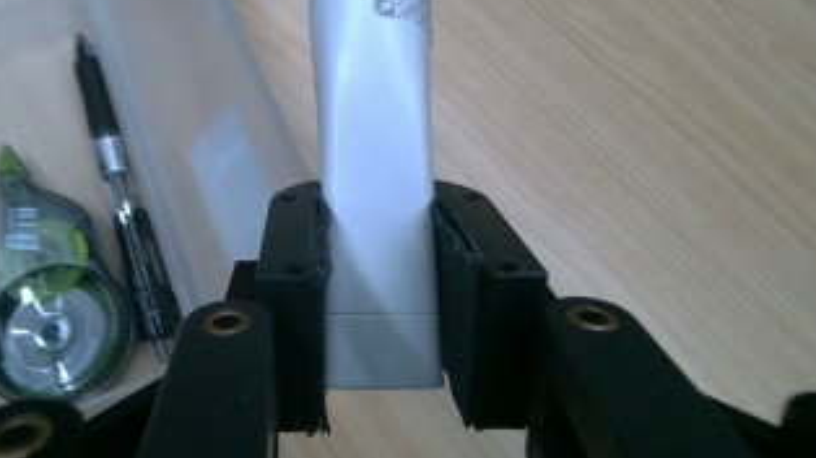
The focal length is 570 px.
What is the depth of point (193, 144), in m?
0.235
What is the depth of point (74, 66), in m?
0.248
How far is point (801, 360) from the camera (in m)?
0.211
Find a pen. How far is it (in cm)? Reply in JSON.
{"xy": [131, 217], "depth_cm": 21.2}
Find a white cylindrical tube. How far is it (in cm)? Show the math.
Position in the image: (378, 243)
Endpoints: (321, 140), (430, 138)
Size in the image = sqrt((430 - 321)**2 + (140 - 138)**2) = 109 px
Real size ~ 1.8 cm
Depth = focal length * real size / size in the image = 570 * 1.8 / 109 = 9.4 cm
